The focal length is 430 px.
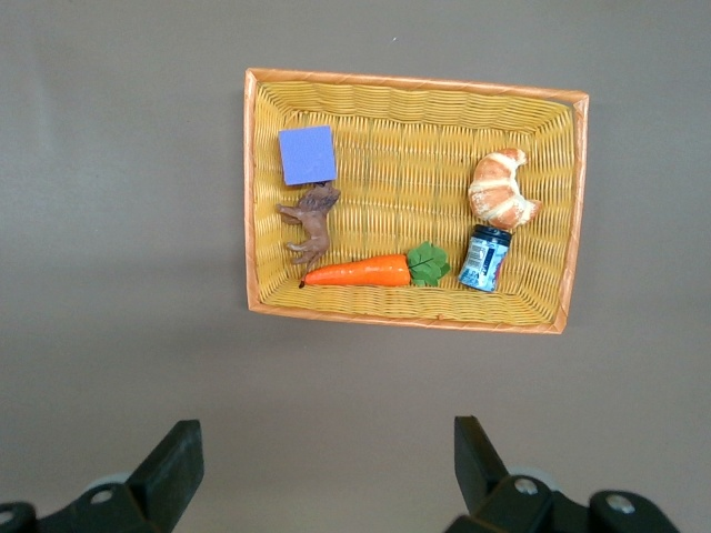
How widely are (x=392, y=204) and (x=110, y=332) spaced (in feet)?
1.390

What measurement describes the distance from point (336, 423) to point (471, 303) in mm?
252

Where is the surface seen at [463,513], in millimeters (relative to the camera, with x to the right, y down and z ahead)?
(154, 358, 622)

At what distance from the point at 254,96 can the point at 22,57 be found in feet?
1.054

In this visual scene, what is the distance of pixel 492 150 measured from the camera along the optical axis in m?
0.548

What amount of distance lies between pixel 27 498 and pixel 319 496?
1.386 feet

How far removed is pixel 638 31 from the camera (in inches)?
20.91

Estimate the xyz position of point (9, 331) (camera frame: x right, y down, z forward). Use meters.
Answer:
(-0.482, 0.087, 0.589)

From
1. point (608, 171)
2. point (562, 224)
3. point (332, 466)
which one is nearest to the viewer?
point (562, 224)

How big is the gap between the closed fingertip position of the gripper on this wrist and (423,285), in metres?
0.413

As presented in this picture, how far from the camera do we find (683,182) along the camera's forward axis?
55.6 cm

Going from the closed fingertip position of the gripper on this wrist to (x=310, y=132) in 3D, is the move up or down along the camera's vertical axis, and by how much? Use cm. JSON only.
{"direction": "up", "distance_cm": 21.3}

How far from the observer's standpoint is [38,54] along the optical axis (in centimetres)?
54.0

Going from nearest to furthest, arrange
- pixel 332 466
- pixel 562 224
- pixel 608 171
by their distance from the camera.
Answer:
pixel 562 224 < pixel 608 171 < pixel 332 466

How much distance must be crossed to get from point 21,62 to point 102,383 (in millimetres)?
432

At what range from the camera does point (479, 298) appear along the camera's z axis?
1.857 ft

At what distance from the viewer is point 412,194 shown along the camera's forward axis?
559 millimetres

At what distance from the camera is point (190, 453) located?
140 millimetres

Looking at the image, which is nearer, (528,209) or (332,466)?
(528,209)

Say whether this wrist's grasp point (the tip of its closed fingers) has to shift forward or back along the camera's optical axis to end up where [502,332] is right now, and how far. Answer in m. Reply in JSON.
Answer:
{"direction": "forward", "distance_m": 0.372}

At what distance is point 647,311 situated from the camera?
58.0 cm

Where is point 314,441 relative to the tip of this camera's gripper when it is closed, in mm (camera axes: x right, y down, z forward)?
(-50, 185, 443)

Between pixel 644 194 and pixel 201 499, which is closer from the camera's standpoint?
pixel 644 194

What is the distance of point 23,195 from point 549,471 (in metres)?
0.818

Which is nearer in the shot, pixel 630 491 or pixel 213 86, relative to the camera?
pixel 213 86

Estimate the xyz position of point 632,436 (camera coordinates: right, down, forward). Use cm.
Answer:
(39.1, 24.0, 60.6)

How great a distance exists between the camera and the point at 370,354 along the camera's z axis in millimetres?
590
